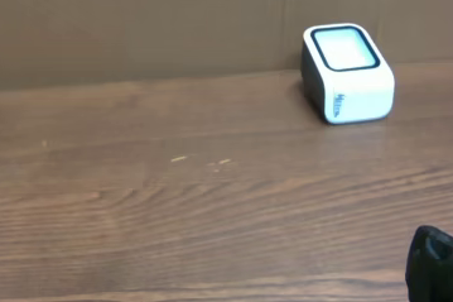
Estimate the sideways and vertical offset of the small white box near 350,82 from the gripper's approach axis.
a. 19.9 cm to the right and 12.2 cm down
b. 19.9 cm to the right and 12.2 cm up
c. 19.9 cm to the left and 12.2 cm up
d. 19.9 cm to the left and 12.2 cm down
a.
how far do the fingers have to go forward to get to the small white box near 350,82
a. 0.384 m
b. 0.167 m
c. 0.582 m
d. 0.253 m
a.
